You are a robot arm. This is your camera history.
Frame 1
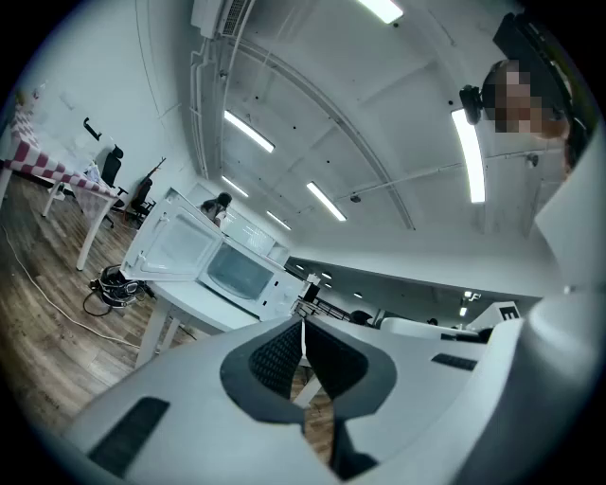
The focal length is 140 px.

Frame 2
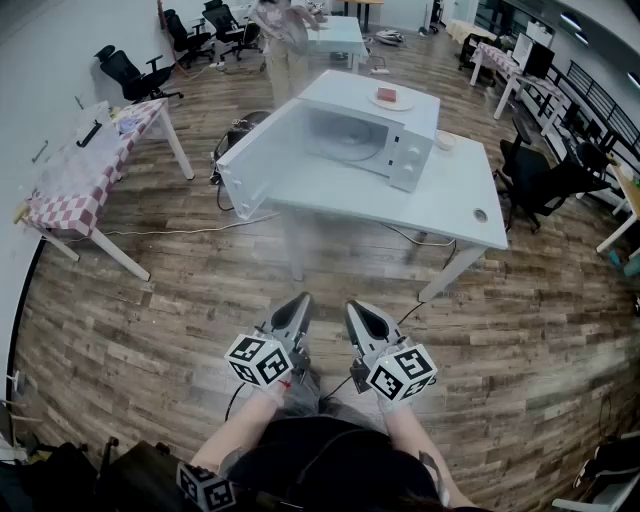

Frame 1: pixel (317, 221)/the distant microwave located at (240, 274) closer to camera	The distant microwave located at (240, 274)
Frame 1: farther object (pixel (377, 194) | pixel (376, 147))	Pixel (377, 194)
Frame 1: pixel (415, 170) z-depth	200 centimetres
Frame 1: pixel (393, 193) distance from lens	259 centimetres
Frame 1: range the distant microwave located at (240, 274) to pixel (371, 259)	333 centimetres
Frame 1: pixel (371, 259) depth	344 centimetres
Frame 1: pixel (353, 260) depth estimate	379 centimetres
